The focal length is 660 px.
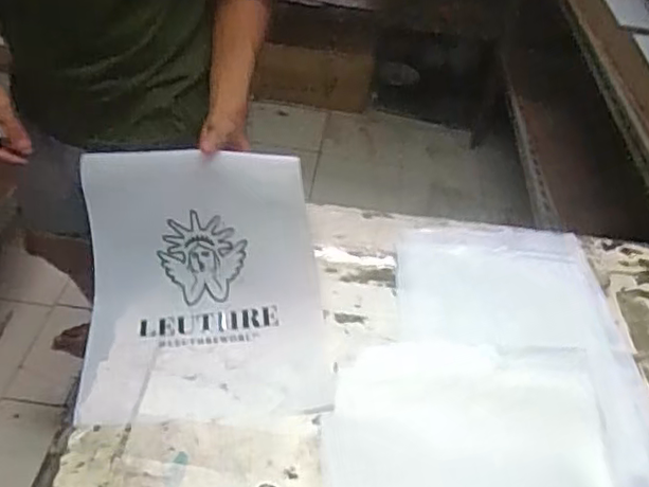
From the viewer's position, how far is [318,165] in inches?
94.25

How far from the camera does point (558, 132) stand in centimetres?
172.3

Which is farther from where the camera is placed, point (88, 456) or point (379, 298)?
point (379, 298)

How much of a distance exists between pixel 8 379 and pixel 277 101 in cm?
129.9

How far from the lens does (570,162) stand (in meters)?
1.698

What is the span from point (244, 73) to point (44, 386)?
1074 mm

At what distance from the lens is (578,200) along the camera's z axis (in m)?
1.653

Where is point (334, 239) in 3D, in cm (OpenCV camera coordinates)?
(1.2, -0.5, 85.6)

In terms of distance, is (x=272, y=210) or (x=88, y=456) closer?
(x=88, y=456)

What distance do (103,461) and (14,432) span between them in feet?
3.414

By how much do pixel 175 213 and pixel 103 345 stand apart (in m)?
0.159

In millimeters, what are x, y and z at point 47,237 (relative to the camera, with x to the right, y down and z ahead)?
(-489, -10, 1193)

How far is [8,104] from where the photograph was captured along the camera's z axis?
0.850 m

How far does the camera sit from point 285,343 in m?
0.714

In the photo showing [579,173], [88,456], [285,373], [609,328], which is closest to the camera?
[88,456]

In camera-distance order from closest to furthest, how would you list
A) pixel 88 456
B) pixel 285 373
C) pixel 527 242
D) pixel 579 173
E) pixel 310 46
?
1. pixel 88 456
2. pixel 285 373
3. pixel 527 242
4. pixel 579 173
5. pixel 310 46

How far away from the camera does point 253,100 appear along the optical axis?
2360 millimetres

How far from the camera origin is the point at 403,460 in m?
0.616

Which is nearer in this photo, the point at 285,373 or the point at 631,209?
the point at 285,373

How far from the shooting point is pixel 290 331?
2.382ft

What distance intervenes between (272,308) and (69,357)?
104.6 centimetres

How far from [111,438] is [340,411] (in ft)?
0.705

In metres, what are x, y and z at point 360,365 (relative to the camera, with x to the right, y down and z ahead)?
(0.038, 0.128, 0.693)
